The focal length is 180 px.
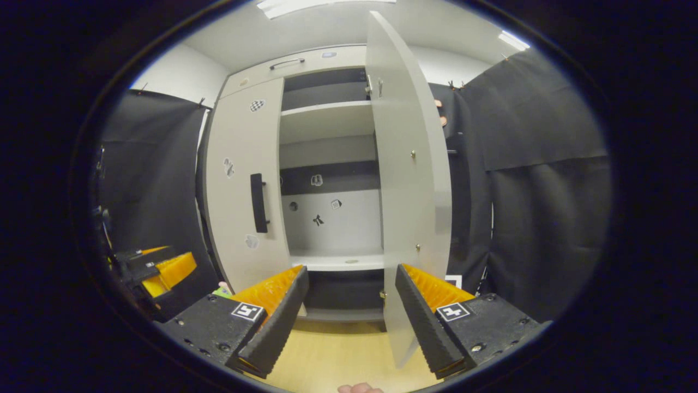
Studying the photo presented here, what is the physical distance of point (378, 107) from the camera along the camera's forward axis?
29.4 centimetres

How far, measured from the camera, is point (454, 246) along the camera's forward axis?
0.874 meters

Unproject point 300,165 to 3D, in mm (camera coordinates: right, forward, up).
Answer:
(-198, 652, 158)

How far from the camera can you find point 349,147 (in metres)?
0.624

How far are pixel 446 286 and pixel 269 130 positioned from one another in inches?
18.24

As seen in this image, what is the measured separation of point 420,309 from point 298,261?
476mm

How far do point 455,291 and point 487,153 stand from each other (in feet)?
3.534

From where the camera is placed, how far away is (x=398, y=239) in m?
0.245

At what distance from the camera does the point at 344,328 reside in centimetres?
54.6

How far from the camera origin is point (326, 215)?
670 mm

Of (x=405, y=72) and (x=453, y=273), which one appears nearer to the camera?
(x=405, y=72)

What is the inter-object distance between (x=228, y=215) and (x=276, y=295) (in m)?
0.410

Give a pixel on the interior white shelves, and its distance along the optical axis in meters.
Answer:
(327, 117), 0.435 meters

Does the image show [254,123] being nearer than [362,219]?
Yes

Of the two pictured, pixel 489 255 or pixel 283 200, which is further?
pixel 489 255

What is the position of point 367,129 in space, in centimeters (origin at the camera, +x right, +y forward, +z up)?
(5.8, 54.5, 27.2)

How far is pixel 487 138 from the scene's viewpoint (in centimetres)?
73.9

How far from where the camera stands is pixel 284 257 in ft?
1.281
